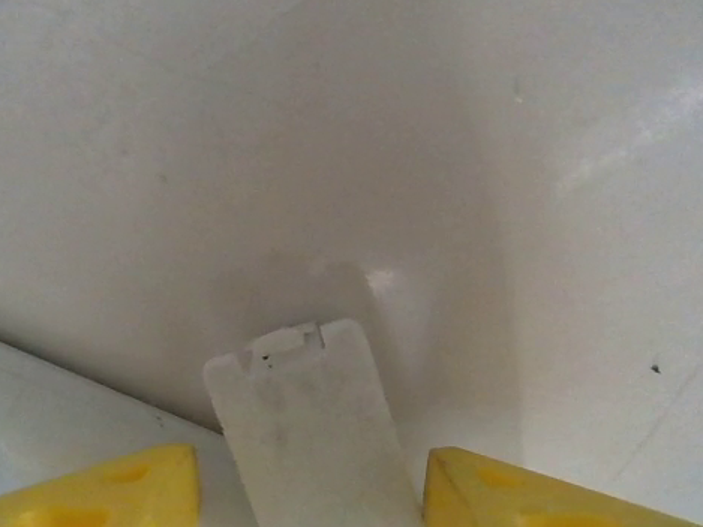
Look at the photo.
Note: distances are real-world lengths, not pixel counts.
> Give me the direct distance from pixel (426,160) to pixel (24,378).
Around 68mm.
> Would you say pixel (426,160) or pixel (522,460) is farther from the camera?
My answer is pixel (522,460).
> Find the distance between pixel (24,378) and the camera.
Its depth is about 87mm.
> Could you estimate how far pixel (627,295) is from the camera?
That's 88mm.
> How far is pixel (553,508) located from pixel (627,295)?
Around 33mm.
